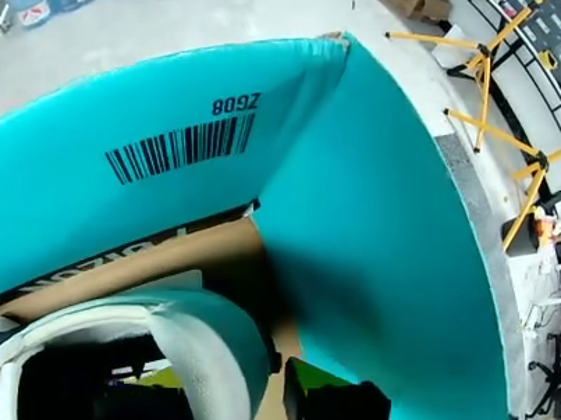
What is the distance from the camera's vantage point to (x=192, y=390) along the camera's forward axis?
0.06 meters

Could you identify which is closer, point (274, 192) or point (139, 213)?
point (139, 213)

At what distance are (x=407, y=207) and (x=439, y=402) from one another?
6.3 cm

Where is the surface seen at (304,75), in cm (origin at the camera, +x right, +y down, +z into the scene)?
(0.7, -3.5, 7.0)

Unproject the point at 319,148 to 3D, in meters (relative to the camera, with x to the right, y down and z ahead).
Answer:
(0.013, -0.021, 0.096)

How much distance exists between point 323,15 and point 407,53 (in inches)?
24.17

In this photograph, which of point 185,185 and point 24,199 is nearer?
point 24,199

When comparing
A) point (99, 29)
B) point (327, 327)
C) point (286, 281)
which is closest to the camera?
point (327, 327)

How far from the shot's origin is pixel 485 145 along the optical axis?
160.3 cm

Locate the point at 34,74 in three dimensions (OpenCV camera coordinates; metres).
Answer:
(-1.208, -0.774, 0.984)

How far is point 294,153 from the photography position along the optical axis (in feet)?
0.37

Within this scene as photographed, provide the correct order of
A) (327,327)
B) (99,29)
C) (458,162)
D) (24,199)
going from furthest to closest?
(99,29) > (458,162) > (327,327) > (24,199)

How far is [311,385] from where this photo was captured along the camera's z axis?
3.34 inches

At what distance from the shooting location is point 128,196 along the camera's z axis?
9.1 cm

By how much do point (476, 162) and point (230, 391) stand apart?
6.391 ft

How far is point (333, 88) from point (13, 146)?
8.2 centimetres

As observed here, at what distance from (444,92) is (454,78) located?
1.075ft

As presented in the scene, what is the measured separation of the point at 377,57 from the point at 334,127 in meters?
1.84

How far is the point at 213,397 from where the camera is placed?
60 millimetres

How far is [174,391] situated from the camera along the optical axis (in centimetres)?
7.1

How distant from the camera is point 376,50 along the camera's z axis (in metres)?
1.59

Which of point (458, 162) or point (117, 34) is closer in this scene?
point (458, 162)

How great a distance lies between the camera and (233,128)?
0.08 meters
